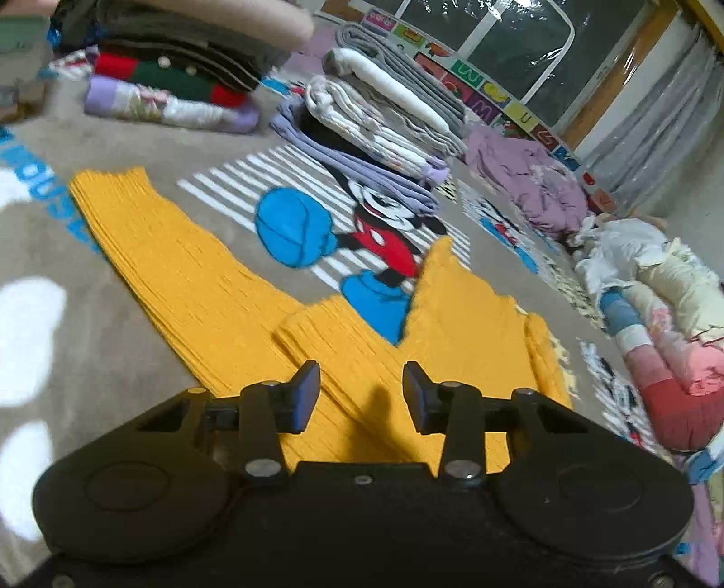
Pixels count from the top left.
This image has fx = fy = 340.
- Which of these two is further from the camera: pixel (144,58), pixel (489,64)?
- pixel (489,64)
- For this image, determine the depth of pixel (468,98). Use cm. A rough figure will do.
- 145 cm
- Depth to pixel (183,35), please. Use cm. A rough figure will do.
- 23 cm
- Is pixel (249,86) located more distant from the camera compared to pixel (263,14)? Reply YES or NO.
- YES
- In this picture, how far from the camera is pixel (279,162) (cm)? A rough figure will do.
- 36 cm
